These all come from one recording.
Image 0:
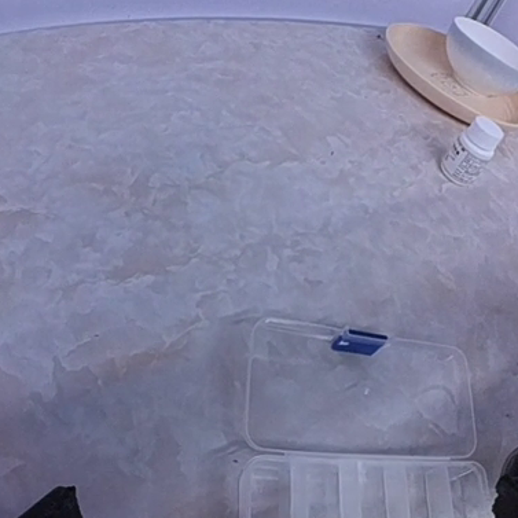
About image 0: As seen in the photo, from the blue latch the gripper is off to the left.
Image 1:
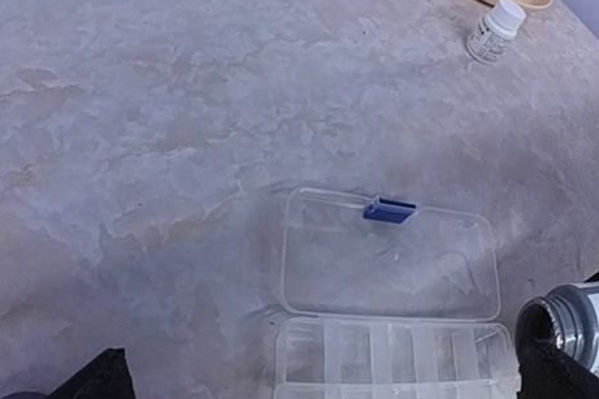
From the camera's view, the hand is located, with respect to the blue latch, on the left.
